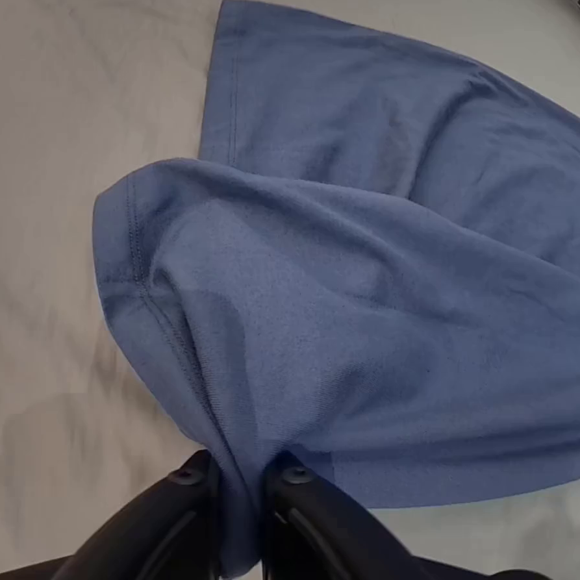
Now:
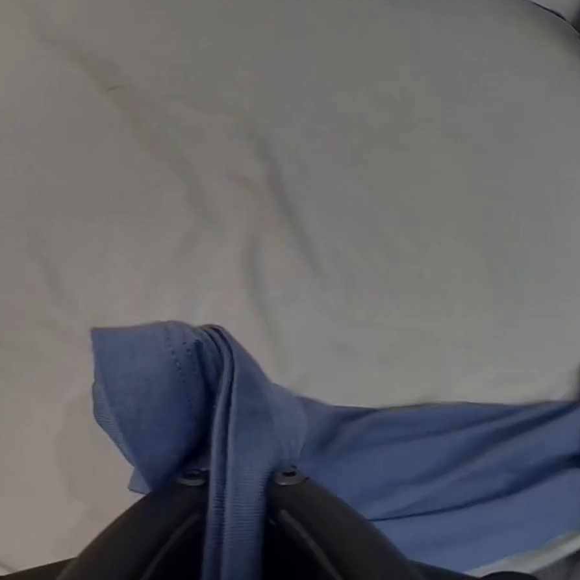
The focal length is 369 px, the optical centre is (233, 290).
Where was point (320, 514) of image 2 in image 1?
on the gripper
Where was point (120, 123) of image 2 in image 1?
[124, 3]
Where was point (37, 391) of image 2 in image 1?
out of view
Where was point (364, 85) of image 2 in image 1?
[414, 7]
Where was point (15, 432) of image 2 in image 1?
out of view
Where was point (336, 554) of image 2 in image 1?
on the gripper
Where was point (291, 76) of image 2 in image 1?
out of view
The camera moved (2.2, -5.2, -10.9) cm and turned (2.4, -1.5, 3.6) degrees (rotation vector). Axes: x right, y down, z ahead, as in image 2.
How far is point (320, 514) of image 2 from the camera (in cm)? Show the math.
Match in image 1: it moves with the camera, so can't triangulate
Depth by eye ≈ 7.0 cm
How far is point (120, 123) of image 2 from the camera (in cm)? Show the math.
Match in image 1: (124, 3)
Lens distortion: too large to triangulate
Depth by eye ≈ 38.1 cm
